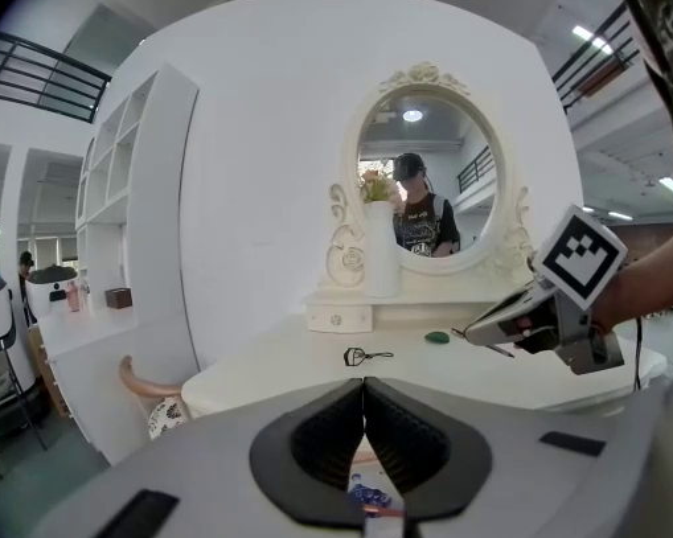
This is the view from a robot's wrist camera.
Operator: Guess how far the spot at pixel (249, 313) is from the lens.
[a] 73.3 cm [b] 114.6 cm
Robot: [a]
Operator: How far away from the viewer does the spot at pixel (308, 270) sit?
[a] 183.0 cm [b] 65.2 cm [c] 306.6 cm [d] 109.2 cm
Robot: [b]
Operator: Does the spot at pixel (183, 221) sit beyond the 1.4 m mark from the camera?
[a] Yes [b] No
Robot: [b]
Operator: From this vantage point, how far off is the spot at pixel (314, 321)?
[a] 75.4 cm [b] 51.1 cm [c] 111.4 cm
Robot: [b]
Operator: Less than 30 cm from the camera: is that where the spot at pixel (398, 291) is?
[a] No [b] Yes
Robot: [a]
